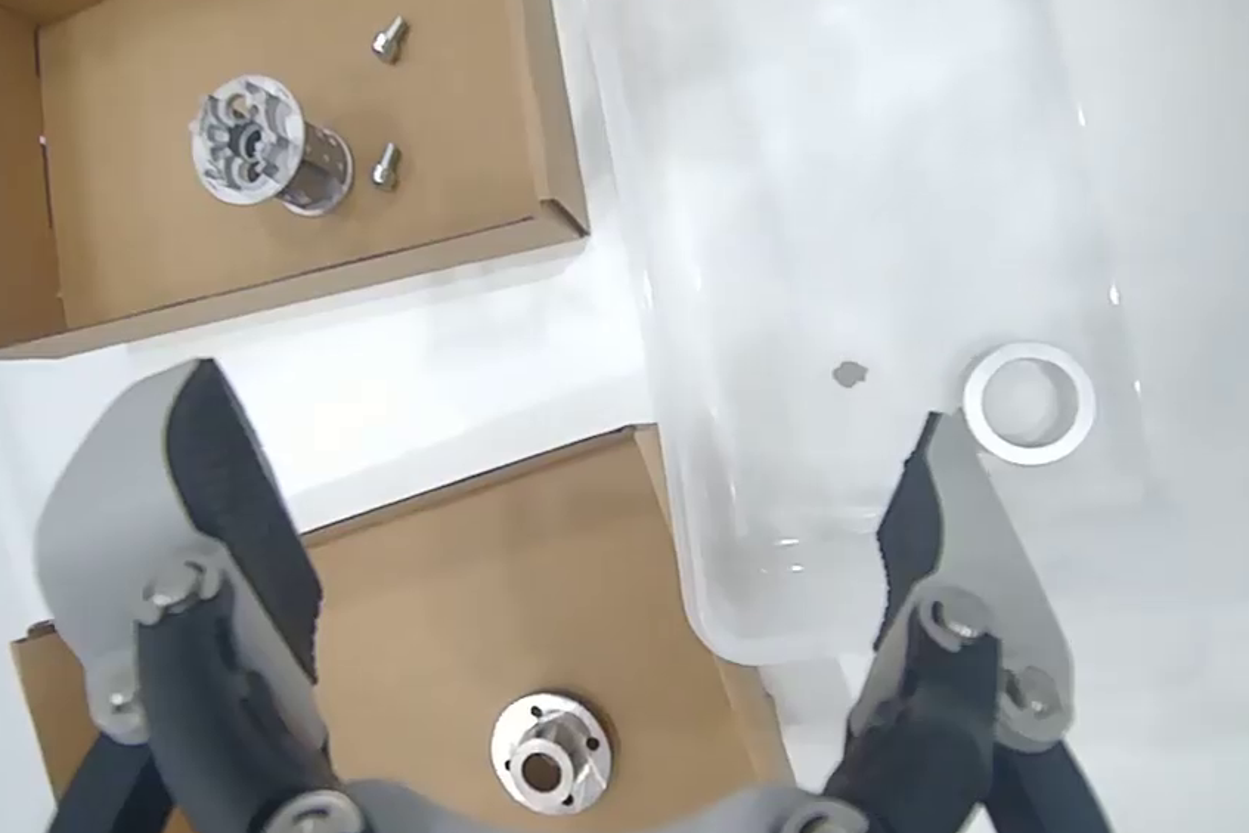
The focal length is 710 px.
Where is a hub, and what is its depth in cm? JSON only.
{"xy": [554, 752], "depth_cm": 31.1}
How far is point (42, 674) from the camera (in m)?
0.327
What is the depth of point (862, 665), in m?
0.296
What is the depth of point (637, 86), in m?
0.321
